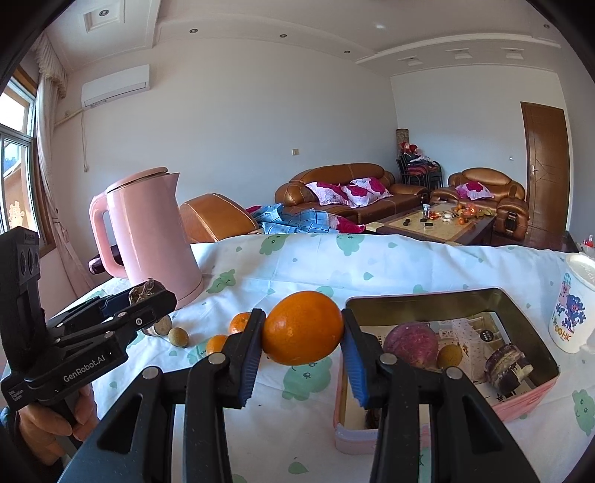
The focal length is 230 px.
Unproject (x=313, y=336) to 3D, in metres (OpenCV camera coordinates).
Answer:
(0.006, 0.035, 0.094)

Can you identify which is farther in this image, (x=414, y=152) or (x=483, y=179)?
(x=414, y=152)

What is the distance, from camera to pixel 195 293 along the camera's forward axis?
0.368 m

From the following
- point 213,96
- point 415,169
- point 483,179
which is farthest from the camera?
point 415,169

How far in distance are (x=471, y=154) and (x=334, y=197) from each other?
111.85 inches

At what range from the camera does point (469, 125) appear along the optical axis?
102.82 inches

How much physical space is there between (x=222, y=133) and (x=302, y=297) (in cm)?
267.5

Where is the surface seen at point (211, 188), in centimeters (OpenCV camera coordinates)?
(-98.3, -74.1, 231.8)

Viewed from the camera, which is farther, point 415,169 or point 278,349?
point 415,169

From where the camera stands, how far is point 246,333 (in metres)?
0.095

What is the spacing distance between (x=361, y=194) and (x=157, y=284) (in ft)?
8.724

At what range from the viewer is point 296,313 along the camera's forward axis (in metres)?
0.099

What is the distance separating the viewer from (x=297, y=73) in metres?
2.442

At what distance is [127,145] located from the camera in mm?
1660

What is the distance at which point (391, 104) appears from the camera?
356.1cm

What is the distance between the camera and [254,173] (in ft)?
8.369

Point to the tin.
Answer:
(521, 399)

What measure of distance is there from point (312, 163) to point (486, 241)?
234.0 centimetres

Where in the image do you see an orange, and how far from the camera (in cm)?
[302,327], 9.5 cm
